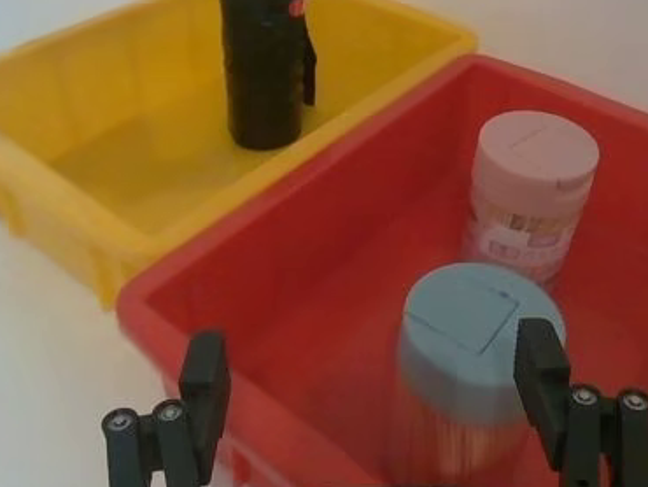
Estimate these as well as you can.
For the point at (647, 190) and the point at (67, 221), which is farther from the camera?
Answer: The point at (647, 190) is farther.
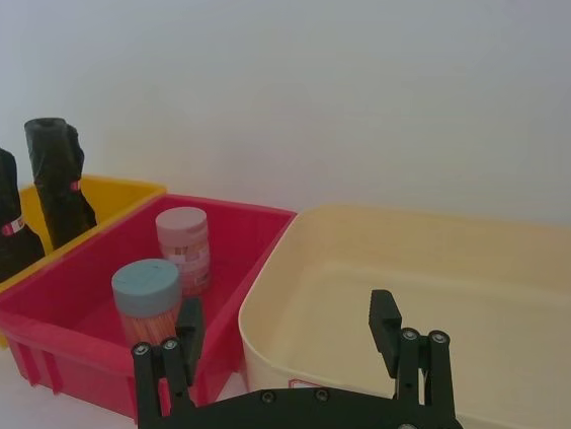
For the point at (265, 123) and the point at (464, 216), which is farther from the camera?
Answer: The point at (265, 123) is farther.
